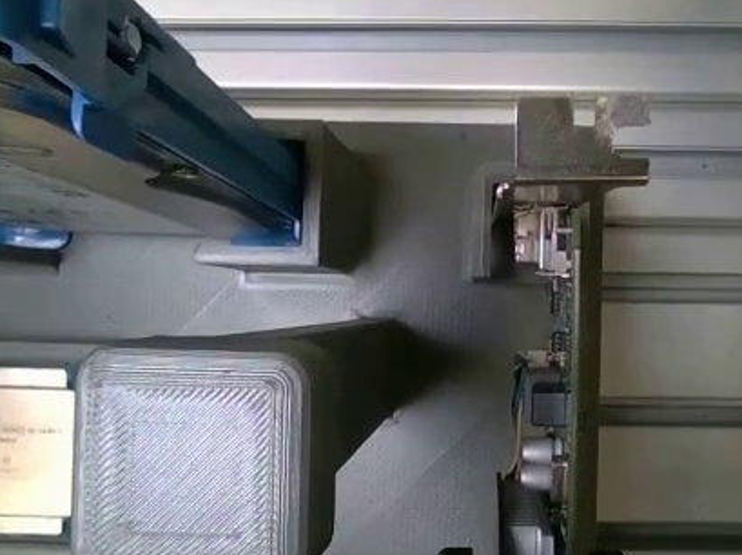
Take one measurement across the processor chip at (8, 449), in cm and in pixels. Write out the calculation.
Real size ≈ 3.9 cm
Edges: (8, 387), (8, 517)
Apparent size = 517 − 387 = 130 px
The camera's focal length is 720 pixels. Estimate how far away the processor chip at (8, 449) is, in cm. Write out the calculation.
Depth = focal length × real size / apparent size = 720 × 3.9 / 130 = 21.6 cm
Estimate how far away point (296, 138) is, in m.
0.185
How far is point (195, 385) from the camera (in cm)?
8.2
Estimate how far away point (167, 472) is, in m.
0.081
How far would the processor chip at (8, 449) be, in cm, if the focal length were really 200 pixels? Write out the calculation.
Depth = focal length × real size / apparent size = 200 × 3.9 / 130 = 6.0 cm
